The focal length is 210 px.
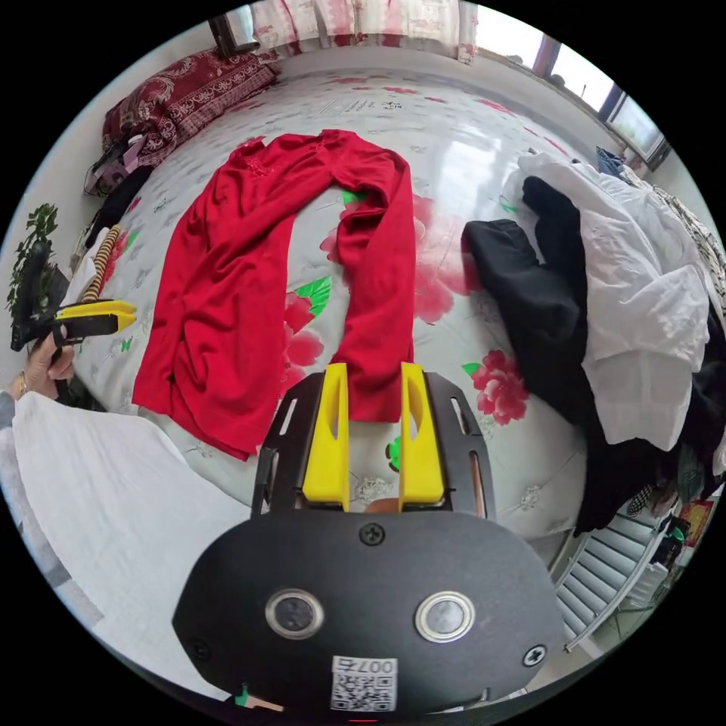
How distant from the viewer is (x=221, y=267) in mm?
215

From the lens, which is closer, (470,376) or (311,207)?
(470,376)

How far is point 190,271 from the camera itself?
0.218 meters

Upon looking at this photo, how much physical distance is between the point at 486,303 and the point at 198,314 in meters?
0.330

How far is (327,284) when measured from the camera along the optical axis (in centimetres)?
21.0

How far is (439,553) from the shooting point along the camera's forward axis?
38mm

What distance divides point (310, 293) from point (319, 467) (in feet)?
0.613

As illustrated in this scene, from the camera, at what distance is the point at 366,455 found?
7.16 inches

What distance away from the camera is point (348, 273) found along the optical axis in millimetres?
211

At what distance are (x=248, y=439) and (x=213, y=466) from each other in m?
0.063

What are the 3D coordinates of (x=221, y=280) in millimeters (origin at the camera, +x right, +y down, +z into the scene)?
(-174, -111, 213)

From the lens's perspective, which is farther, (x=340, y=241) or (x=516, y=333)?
(x=340, y=241)

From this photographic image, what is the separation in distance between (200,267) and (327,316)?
19.2 centimetres

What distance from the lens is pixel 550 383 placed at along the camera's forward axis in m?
0.169

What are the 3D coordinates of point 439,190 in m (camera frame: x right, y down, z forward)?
(0.111, -0.263, 0.233)

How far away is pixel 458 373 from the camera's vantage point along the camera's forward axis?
19.2 centimetres

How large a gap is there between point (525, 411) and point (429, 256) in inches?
7.84

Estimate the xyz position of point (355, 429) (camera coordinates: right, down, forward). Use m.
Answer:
(-0.007, 0.052, 0.186)

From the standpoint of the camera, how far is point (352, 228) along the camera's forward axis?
0.711 ft

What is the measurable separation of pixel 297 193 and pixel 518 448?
1.332 ft
